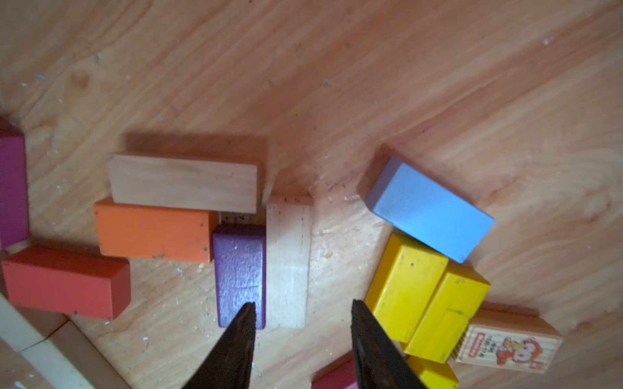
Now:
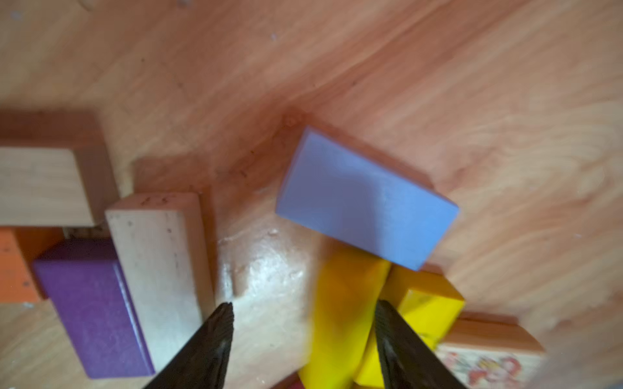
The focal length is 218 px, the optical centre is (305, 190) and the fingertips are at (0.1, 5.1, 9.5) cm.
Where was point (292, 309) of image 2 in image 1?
[362, 290]
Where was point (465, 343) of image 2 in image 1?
[491, 325]
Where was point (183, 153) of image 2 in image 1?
[307, 171]
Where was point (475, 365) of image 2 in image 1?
[501, 345]
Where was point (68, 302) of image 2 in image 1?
[225, 265]
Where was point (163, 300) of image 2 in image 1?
[286, 268]
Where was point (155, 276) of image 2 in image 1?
[286, 250]
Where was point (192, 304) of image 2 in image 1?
[304, 273]
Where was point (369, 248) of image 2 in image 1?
[429, 243]
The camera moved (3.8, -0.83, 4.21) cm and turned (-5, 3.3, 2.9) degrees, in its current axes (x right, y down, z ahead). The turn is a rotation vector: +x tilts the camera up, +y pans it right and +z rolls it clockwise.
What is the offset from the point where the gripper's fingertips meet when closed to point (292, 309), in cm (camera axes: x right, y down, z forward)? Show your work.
Same point in image 1: (362, 290)
Lens distortion: small
Corrected for the turn = (362, 290) rotated by (5, -3.3, -2.9) degrees = (351, 264)
Shift in x = 351 - 292 = 59 px
Pixels from centre = 351 - 305 = 46 px
Depth = (focal length * move right - pixels from centre * move ahead) / shift = (218 * 3.8 - 46 * 4.21) / 59 = (828.4 - 193.66) / 59 = 634.74 / 59 = 10.8 cm
Right of the camera: about -0.6 cm
Down from the camera: about 5.6 cm
From the fingertips = (right, down, depth) - fingertips = (-0.6, 5.6, 10.8) - (0.1, 5.1, 9.5) = (-0.7, 0.5, 1.3) cm
Would the fingertips close on that exact spot? maybe
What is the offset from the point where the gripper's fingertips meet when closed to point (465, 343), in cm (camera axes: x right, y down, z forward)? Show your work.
Same point in image 1: (491, 325)
Lens distortion: small
Corrected for the turn = (491, 325) rotated by (5, -3.3, -2.9) degrees = (468, 286)
Shift in y = 286 - 343 = -57 px
Pixels from centre = 286 - 190 = 96 px
Depth = (focal length * move down - pixels from centre * move ahead) / shift = (218 * (-0.83) - 96 * 4.21) / (-57) = (-180.94 - 404.16) / (-57) = -585.1 / (-57) = 10.3 cm
Right of the camera: about 7.6 cm
Down from the camera: about 6.8 cm
From the fingertips = (right, down, depth) - fingertips = (7.6, 6.8, 10.3) - (0.1, 5.1, 9.5) = (7.5, 1.7, 0.8) cm
Would the fingertips close on that exact spot? no
